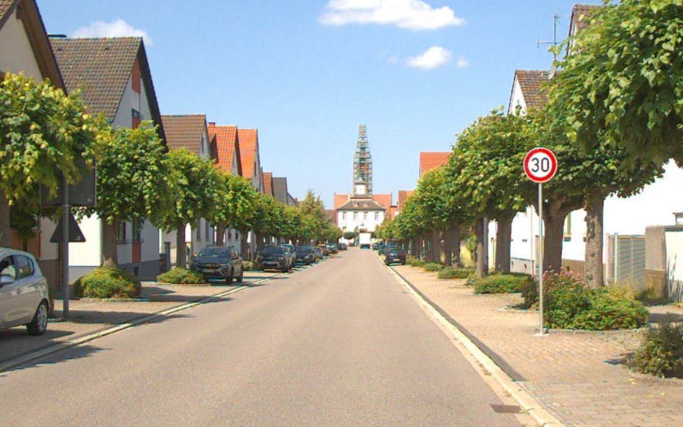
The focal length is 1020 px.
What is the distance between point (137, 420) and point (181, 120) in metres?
58.5

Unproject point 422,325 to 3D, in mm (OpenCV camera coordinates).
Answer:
(1782, 2342, 22387)

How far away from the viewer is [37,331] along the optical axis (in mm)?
18218

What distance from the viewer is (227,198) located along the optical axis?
5121 centimetres

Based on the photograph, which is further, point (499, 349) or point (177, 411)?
point (499, 349)

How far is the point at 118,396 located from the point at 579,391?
205 inches

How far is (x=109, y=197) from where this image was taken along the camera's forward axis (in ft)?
94.1

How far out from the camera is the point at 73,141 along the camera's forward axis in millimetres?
21785

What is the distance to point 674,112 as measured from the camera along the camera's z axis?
10.1m

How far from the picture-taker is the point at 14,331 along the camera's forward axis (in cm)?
1723

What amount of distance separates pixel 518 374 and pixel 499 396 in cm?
174

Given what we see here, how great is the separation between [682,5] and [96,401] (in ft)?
23.9

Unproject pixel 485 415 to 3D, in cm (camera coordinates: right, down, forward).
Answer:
(142, 190, 1003)

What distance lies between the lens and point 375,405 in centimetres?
1064

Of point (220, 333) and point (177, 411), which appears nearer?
point (177, 411)

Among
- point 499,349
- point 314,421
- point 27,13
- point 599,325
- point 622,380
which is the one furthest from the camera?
point 27,13

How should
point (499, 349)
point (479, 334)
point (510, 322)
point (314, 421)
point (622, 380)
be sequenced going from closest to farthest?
1. point (314, 421)
2. point (622, 380)
3. point (499, 349)
4. point (479, 334)
5. point (510, 322)

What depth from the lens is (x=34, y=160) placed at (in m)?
20.0

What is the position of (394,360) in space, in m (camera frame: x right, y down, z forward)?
(0.79, 2.06, 15.05)

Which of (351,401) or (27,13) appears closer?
(351,401)

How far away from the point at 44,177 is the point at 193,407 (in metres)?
11.0

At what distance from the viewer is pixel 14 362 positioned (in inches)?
614

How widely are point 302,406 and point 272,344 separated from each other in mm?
6902
